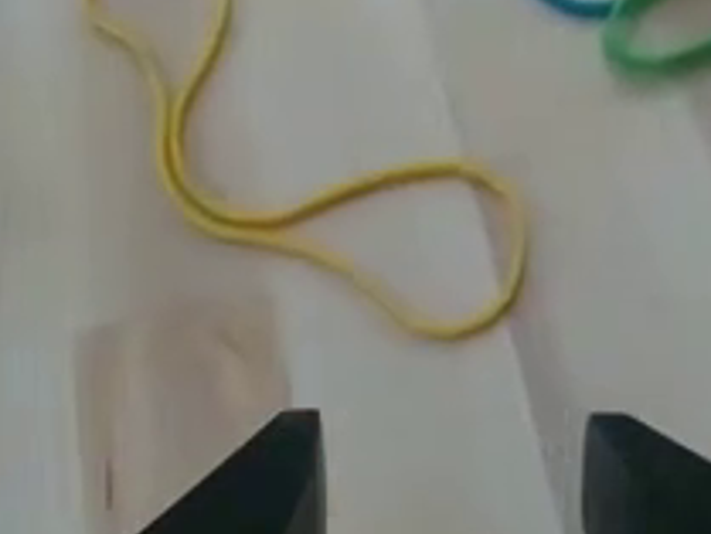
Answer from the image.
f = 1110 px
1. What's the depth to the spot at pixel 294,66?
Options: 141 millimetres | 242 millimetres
242 millimetres
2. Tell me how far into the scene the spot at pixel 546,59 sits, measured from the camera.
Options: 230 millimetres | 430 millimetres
230 millimetres
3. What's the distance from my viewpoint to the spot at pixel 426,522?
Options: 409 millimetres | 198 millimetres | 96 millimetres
198 millimetres
